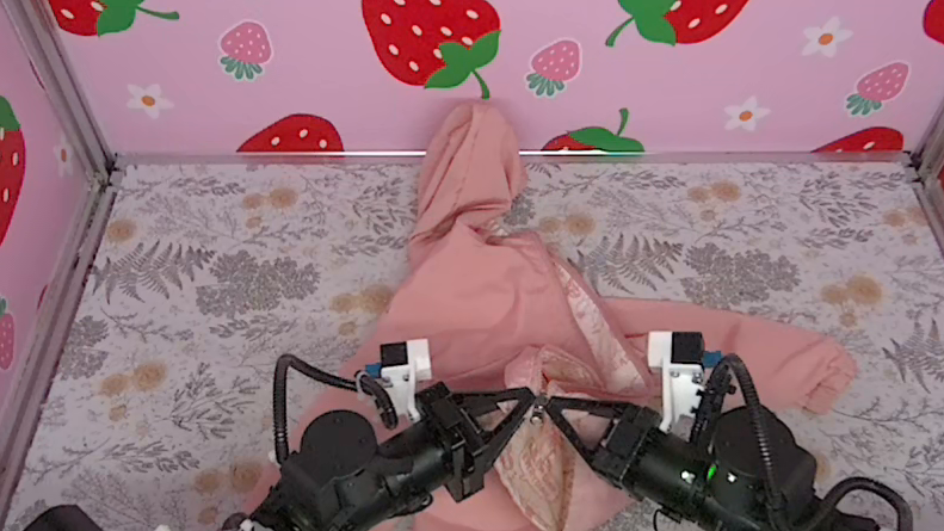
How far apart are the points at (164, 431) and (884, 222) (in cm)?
95.6
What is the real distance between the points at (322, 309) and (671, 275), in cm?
44.3
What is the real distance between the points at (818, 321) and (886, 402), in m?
0.12
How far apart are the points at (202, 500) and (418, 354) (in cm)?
31.7
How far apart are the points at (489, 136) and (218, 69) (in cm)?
38.0
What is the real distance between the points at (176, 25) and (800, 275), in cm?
85.7
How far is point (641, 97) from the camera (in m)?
1.20
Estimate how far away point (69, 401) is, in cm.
100.1
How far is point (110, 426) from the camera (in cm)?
98.4
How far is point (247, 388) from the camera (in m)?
1.01
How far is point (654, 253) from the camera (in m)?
1.14
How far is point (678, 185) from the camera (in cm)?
121.4
